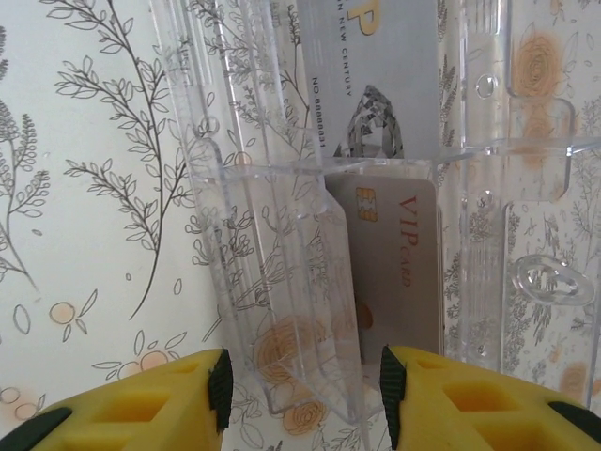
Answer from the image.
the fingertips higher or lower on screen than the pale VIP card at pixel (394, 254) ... lower
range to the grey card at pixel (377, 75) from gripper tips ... 8.3 centimeters
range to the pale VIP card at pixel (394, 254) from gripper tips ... 4.8 centimeters
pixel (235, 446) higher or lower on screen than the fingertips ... lower
